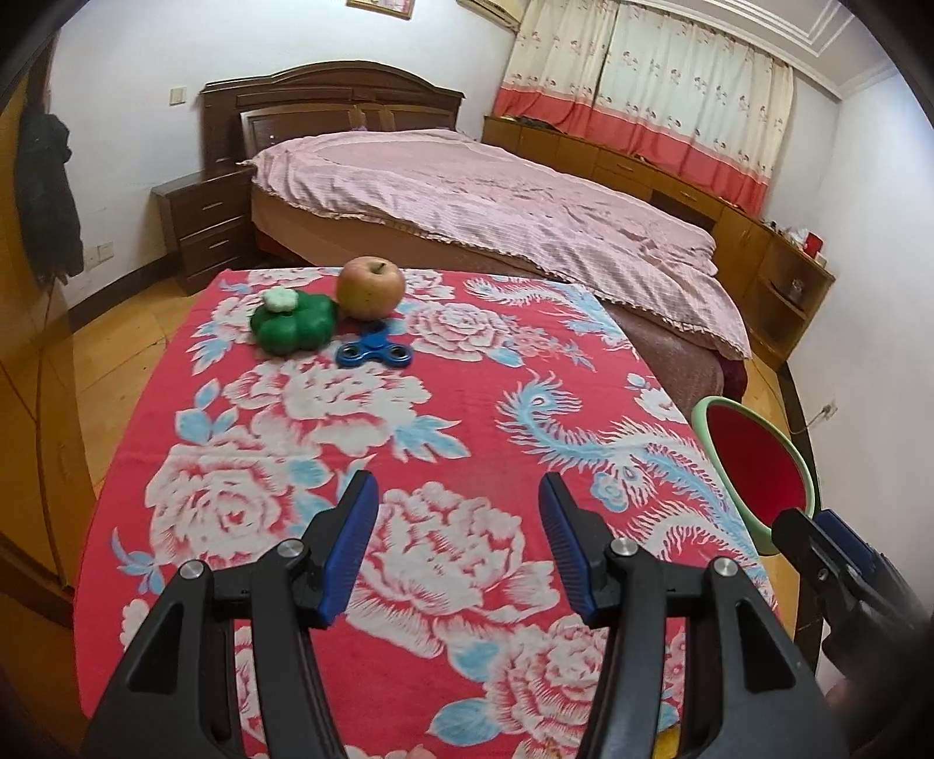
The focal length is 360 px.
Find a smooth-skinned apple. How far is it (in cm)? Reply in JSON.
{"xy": [371, 288], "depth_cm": 33.2}
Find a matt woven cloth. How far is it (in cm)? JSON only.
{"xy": [409, 421], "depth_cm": 28.6}
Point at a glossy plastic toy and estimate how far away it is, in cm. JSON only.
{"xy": [293, 321], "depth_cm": 31.4}
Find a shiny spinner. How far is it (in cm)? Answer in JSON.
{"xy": [375, 351], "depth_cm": 32.9}
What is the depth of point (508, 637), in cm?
17.5
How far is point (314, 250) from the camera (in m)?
1.18
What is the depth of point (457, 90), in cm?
224.6
